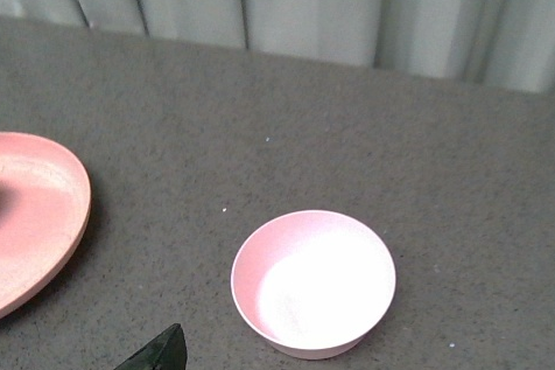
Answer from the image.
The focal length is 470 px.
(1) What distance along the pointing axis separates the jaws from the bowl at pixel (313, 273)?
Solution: 10 inches
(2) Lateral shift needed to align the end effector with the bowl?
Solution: 1 inch to the left
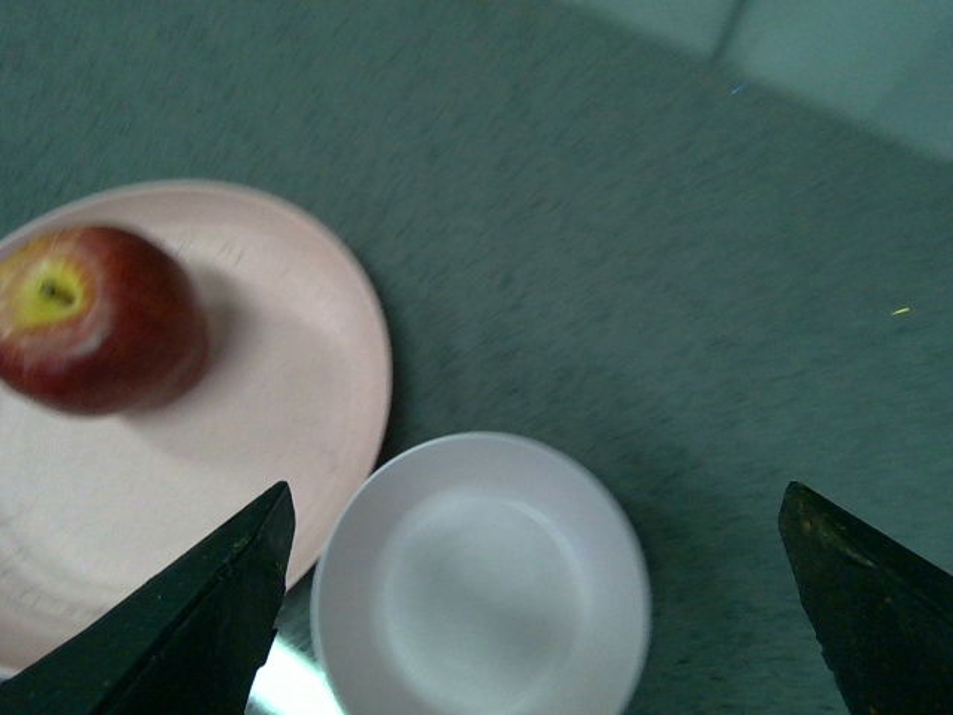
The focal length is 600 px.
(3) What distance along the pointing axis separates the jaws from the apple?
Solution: 5 inches
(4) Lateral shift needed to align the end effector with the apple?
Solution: 6 inches to the left
